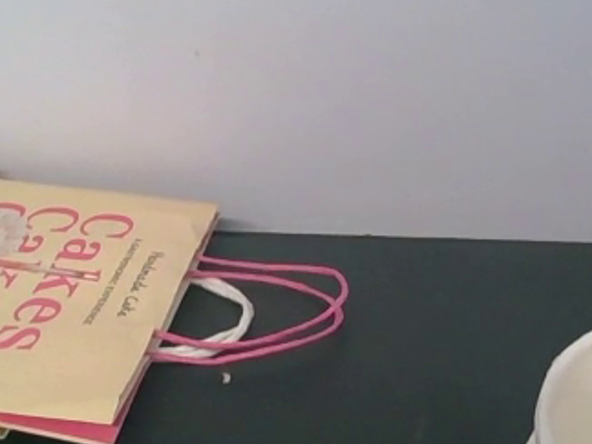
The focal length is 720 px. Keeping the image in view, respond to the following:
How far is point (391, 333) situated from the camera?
1.249ft

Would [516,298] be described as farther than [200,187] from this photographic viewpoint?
No

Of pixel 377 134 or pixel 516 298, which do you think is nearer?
pixel 516 298

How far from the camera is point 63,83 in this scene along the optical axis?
474mm

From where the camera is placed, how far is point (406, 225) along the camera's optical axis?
50.3 centimetres

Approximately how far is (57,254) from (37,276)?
0.069ft

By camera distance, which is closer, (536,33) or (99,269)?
(99,269)

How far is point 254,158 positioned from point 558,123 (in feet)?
0.657

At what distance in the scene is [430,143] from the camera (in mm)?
478

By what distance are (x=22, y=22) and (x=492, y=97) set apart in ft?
0.968

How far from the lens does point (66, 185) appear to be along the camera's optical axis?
0.505 meters

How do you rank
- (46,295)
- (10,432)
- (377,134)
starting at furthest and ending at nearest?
1. (377,134)
2. (46,295)
3. (10,432)

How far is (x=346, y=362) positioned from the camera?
358mm

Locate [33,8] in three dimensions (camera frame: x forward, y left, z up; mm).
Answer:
(455, 158, 128)

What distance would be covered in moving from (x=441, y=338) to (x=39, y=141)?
0.975ft

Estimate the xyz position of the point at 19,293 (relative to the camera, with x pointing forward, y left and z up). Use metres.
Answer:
(0.375, 0.143, -0.037)

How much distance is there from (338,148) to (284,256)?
8.3 cm

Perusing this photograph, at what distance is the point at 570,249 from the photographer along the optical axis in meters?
0.470

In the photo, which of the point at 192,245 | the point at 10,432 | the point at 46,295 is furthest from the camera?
the point at 192,245

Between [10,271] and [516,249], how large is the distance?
310 millimetres

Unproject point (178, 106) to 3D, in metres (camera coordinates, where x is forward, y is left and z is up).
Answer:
(0.476, 0.075, 0.073)

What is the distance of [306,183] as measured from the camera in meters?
0.495

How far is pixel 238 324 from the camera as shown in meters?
0.383
